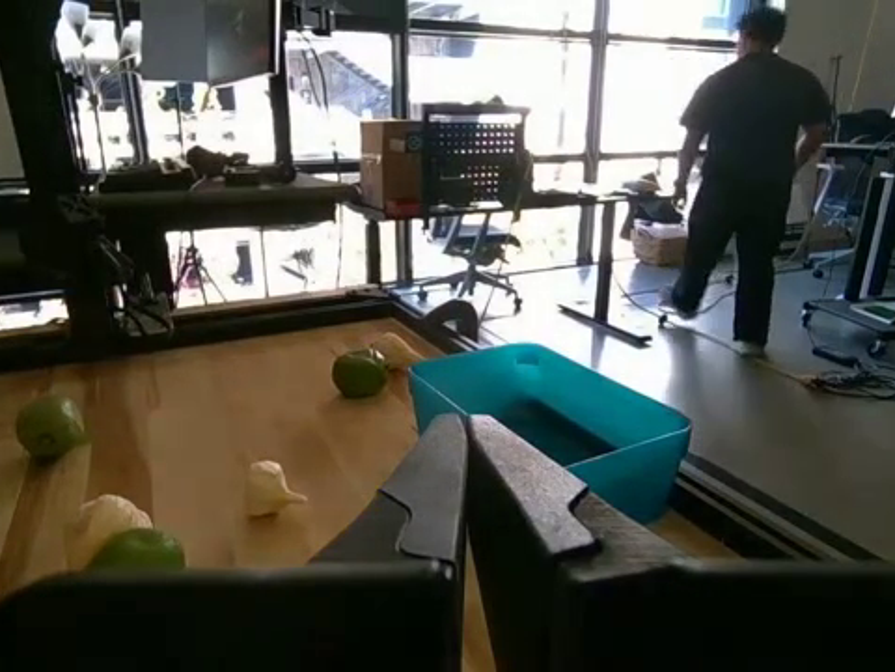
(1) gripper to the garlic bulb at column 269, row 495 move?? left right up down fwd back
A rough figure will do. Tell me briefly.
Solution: Looks like 11 cm left, 18 cm down and 24 cm forward.
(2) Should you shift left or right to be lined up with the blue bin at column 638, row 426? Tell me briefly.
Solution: right
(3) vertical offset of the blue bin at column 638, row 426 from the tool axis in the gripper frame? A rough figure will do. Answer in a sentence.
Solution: The up/down move of the end effector in its own frame that lines it up with the blue bin at column 638, row 426 is 15 cm down.
